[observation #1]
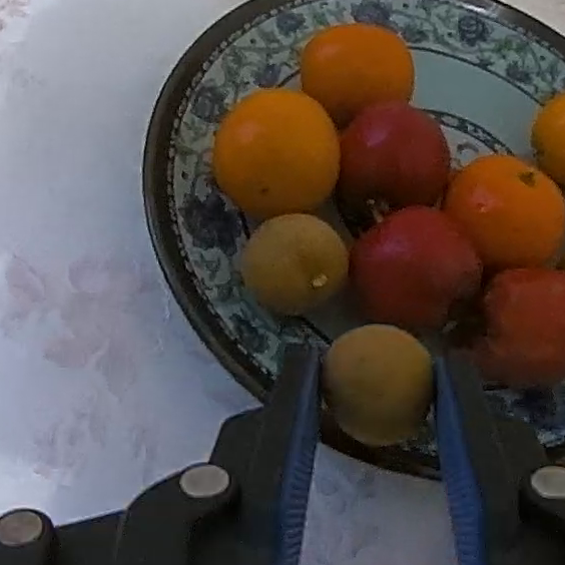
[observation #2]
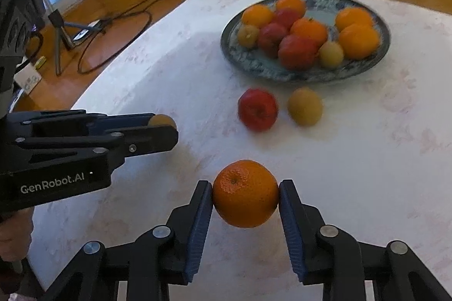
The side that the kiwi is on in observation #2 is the right.
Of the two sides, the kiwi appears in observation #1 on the right.
